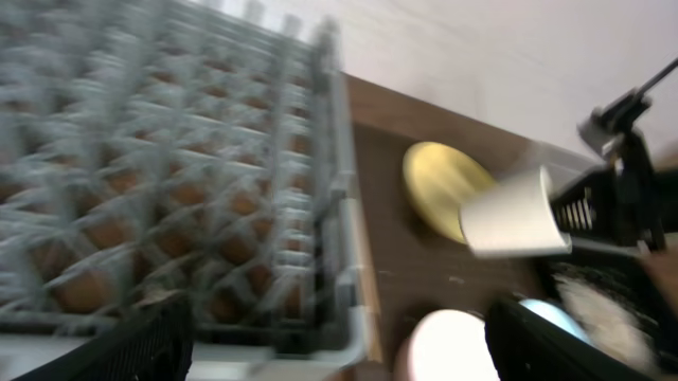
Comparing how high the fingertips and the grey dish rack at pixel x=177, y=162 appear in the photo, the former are lower.
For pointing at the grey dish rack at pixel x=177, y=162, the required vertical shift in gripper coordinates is down.
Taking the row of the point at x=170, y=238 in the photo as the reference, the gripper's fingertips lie below it.
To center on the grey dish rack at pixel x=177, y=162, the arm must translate left.
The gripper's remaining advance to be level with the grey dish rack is 10 inches.
